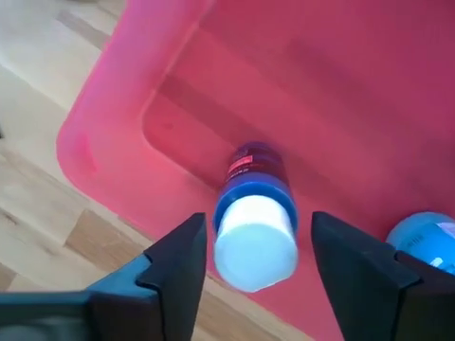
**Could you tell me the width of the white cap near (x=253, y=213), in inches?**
1.0in wide.

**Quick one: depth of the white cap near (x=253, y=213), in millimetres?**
Somewhere near 97mm.

